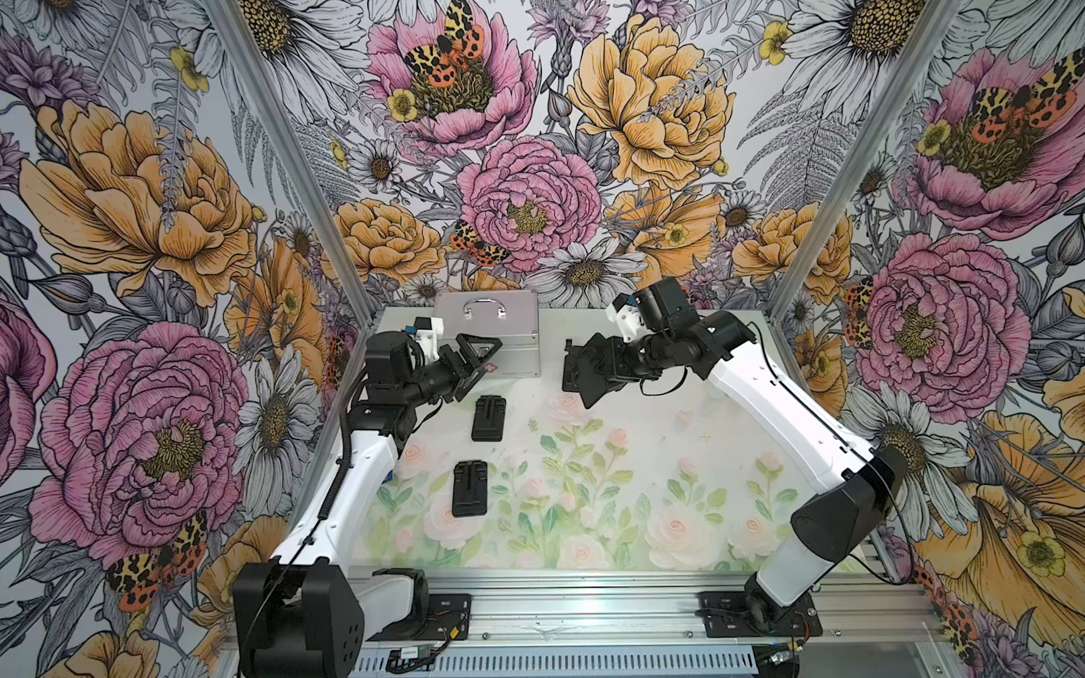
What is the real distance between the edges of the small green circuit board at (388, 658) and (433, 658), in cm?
8.7
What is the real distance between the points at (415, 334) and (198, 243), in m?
0.363
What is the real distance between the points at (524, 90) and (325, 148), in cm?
44.1
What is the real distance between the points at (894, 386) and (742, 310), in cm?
48.7
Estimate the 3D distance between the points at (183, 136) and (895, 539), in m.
1.438
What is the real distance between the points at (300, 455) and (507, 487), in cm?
46.9
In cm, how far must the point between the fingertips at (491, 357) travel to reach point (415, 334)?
13.8
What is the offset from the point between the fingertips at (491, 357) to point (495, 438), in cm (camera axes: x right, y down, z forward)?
-2.2, 18.9, 20.8
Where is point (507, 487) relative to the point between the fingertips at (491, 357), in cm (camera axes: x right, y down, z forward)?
1.4, 27.7, 13.2
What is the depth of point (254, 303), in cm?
80.8
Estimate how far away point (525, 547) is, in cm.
83.4
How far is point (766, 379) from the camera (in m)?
0.501
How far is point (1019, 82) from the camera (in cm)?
61.9
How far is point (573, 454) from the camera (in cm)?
96.1
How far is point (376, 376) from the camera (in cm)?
60.2
